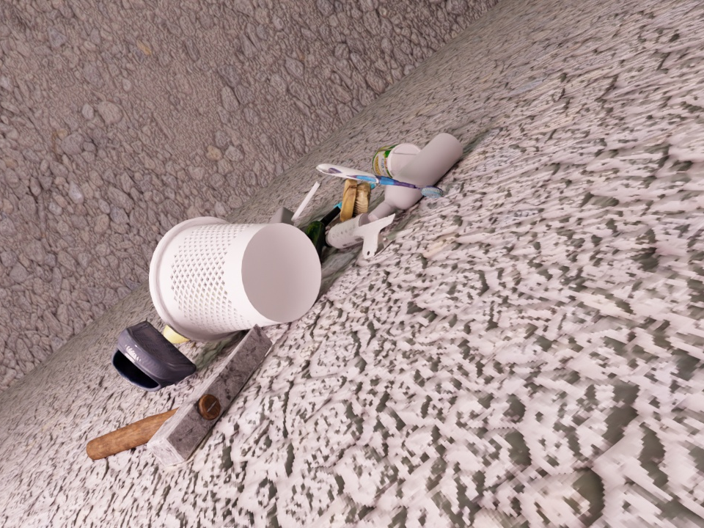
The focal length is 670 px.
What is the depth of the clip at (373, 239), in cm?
93.6
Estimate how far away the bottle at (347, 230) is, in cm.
105.0
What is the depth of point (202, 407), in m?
0.883
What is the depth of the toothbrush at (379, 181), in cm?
97.2
